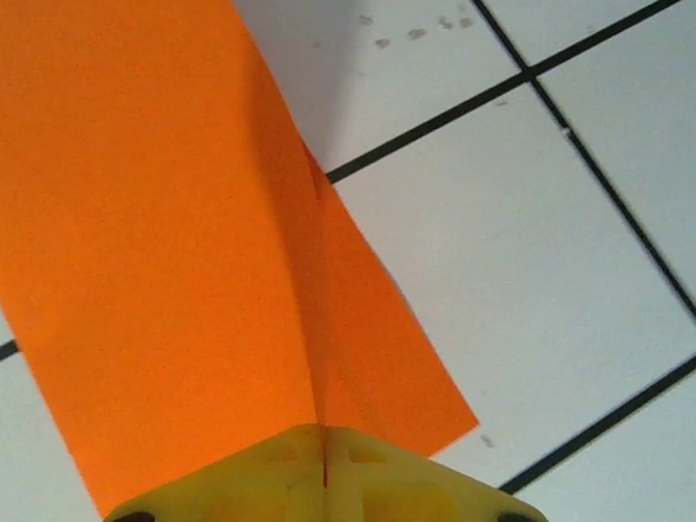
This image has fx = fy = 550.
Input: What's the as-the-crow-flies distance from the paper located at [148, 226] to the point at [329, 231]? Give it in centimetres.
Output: 5.2 cm
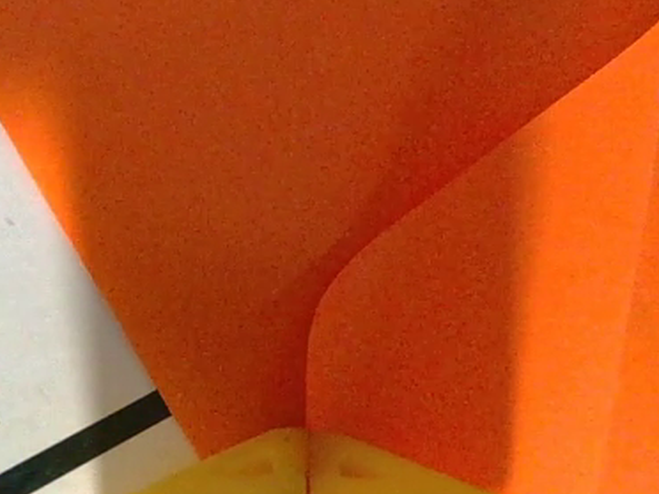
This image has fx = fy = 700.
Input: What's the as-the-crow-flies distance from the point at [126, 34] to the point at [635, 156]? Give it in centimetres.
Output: 7.9 cm
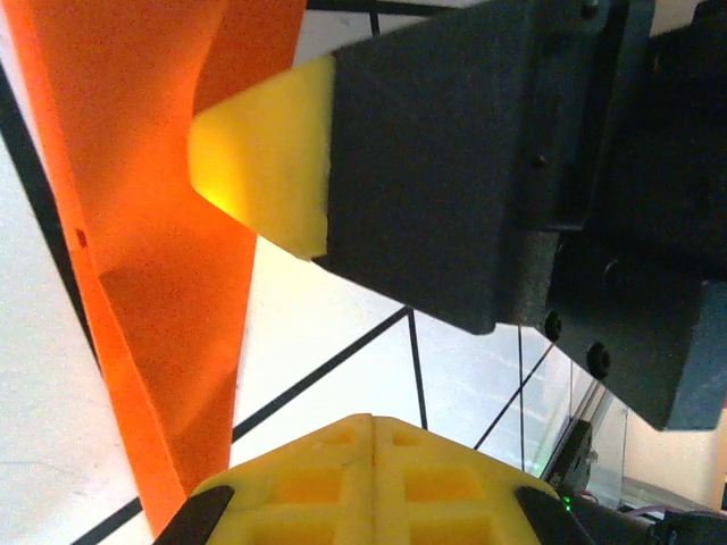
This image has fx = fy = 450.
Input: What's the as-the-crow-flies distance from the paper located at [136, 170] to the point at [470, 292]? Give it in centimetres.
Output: 6.8 cm
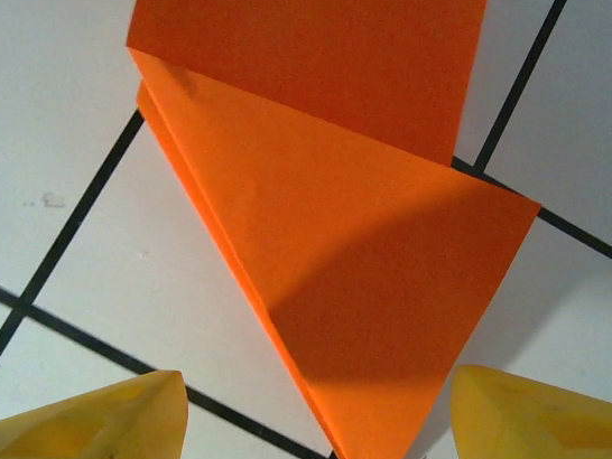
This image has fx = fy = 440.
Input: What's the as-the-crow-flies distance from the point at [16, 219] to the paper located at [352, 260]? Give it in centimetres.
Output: 9.6 cm
